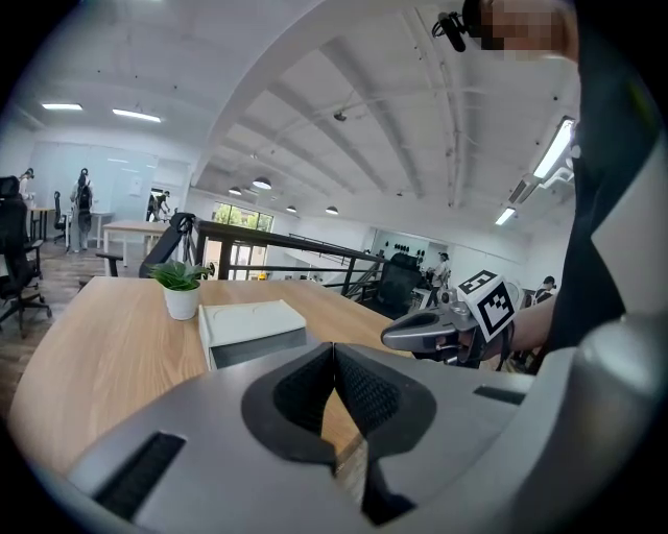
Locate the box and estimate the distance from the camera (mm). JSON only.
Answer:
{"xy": [252, 322], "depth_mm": 346}

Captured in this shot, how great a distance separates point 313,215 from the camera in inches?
250.44

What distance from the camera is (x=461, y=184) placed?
9.686ft

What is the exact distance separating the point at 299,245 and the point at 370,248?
4.730m

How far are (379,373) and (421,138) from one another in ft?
13.056

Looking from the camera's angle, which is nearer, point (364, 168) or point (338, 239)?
point (364, 168)

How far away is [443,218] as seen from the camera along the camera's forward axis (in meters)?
4.481

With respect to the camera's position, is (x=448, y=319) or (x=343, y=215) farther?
(x=343, y=215)

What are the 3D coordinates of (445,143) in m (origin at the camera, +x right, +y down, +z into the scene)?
(2.098, -2.337, 2.130)

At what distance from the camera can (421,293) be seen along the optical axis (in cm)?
215.6

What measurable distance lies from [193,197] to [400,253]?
654.1cm

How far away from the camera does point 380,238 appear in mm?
5818

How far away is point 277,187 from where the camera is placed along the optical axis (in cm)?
607.3

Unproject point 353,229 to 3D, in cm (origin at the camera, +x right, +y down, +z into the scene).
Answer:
(74.8, -141.1, 579.5)

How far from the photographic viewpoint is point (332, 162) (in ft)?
14.113

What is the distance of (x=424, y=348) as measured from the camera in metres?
0.190

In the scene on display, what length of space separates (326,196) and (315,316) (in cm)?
648.8

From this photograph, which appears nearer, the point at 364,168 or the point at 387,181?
the point at 364,168
